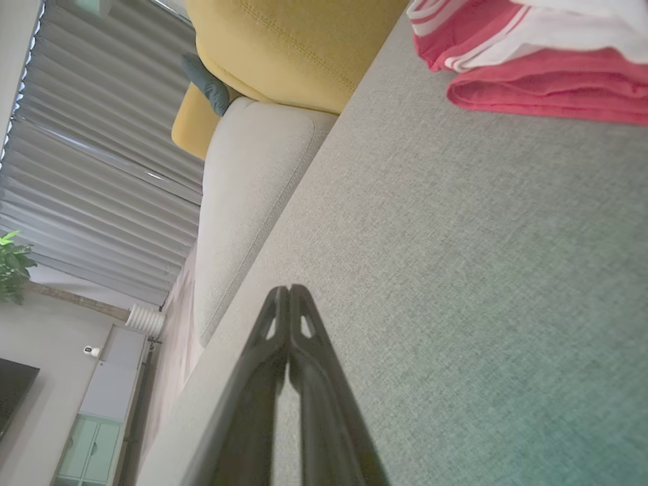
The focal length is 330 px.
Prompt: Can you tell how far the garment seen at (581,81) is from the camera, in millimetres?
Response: 139 millimetres

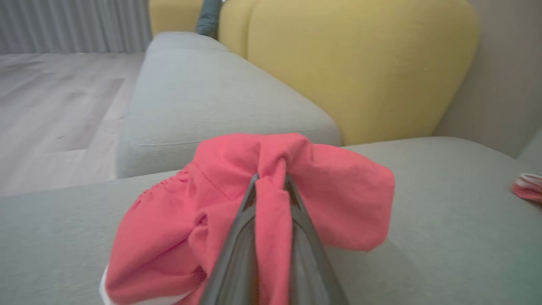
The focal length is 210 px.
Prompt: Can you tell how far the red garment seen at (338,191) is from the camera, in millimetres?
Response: 121 millimetres

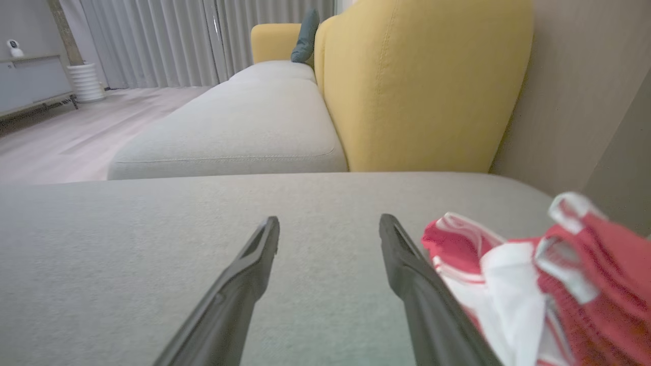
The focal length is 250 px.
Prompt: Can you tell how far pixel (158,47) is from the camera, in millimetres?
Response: 3062 millimetres

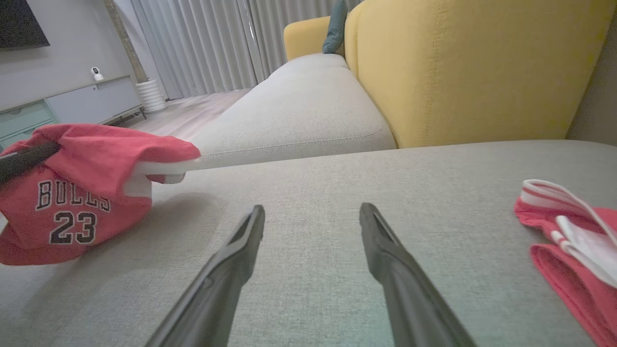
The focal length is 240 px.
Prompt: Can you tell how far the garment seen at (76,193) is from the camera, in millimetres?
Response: 216 millimetres

